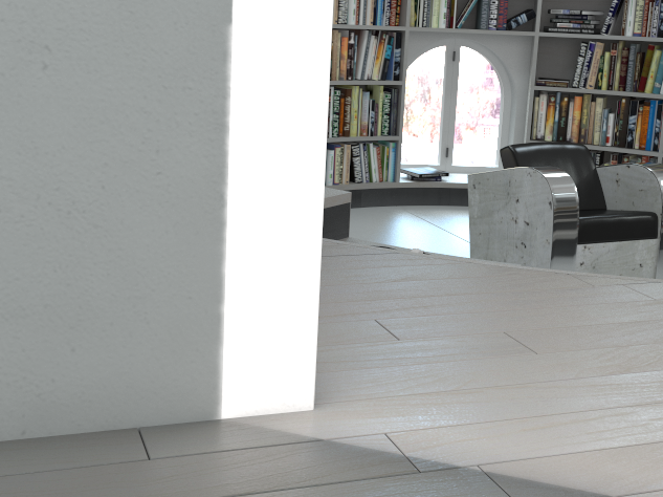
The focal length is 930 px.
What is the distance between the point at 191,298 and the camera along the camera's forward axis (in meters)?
1.46

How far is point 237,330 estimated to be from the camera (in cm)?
150

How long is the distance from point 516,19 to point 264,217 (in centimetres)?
553

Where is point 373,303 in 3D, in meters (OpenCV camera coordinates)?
(0.10, 0.13, 2.17)

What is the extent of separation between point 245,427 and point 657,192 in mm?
3680

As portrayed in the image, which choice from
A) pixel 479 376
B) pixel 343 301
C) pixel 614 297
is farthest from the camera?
pixel 614 297

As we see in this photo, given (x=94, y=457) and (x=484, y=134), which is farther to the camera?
(x=484, y=134)

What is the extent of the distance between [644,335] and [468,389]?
1.83 ft

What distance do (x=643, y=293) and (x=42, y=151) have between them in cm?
161

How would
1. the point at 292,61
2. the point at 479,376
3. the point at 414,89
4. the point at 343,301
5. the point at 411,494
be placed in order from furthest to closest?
1. the point at 414,89
2. the point at 343,301
3. the point at 479,376
4. the point at 292,61
5. the point at 411,494

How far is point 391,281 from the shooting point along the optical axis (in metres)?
2.35

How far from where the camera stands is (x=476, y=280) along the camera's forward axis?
2.40 metres

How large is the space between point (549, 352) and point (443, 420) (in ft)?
1.44

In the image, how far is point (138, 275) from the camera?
4.64 ft

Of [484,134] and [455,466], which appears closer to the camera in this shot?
[455,466]

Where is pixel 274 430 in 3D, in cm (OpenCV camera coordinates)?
(-9, 29, 150)

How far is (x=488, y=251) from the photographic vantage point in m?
4.87

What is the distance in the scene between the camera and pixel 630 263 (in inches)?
183

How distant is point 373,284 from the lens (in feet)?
7.60

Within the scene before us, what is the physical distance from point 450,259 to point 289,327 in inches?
45.0

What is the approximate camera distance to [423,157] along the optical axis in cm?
3358

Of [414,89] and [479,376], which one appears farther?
[414,89]

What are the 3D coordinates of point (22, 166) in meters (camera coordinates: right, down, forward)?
(-0.44, -0.12, 1.31)
